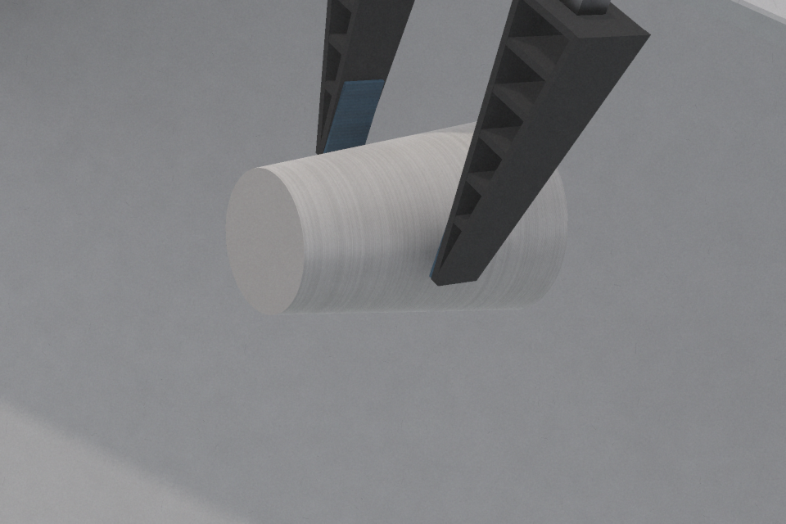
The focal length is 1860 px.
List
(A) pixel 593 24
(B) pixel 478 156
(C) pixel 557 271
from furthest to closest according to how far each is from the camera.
(C) pixel 557 271, (B) pixel 478 156, (A) pixel 593 24

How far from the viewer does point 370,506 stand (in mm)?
1776

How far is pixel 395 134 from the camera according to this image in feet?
6.18

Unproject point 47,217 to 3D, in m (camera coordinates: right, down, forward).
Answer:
(-0.345, -0.044, 1.859)

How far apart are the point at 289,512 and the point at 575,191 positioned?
428 mm

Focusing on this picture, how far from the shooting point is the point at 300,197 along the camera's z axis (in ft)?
1.98

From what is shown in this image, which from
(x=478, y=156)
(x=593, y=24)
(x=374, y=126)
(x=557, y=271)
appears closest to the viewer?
(x=593, y=24)

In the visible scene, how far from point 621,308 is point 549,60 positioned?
128.8cm

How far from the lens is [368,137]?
188.3 centimetres

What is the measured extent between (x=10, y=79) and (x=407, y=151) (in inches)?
52.50

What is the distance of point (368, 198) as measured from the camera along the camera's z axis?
615 millimetres

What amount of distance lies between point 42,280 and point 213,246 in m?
0.17

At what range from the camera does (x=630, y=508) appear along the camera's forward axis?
69.91 inches

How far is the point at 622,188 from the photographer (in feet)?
6.13

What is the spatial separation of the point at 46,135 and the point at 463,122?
0.42 metres

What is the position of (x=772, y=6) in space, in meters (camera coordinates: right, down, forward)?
(0.201, -0.135, 0.987)

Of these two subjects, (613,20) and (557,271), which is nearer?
(613,20)

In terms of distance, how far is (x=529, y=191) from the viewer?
59.5cm

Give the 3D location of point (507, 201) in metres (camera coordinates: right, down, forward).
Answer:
(0.036, -0.019, 0.594)

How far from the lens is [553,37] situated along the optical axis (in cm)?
57.6

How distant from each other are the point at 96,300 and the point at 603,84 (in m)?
1.32

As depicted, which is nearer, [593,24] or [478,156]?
[593,24]
